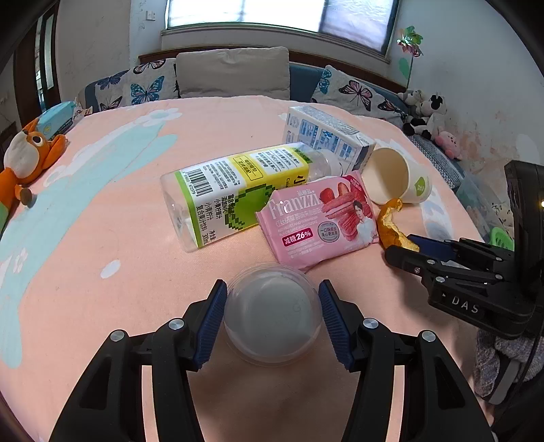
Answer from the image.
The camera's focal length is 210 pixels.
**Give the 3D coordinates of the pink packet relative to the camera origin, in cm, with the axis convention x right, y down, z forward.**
[3.0, -0.6, 15.1]

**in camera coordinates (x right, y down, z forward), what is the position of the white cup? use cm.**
[14.4, -6.8, 21.9]

